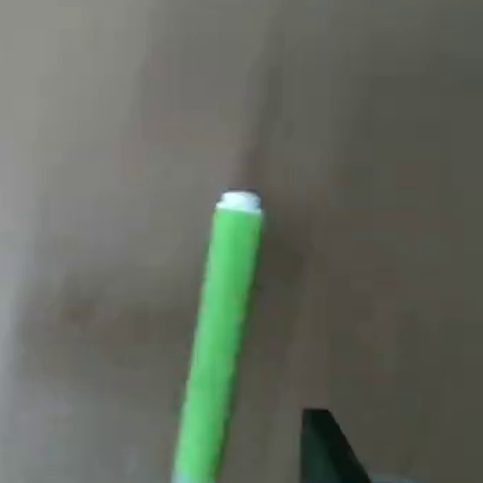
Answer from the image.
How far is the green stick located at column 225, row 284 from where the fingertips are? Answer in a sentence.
The distance separating the green stick located at column 225, row 284 from the fingertips is 4.5 cm.
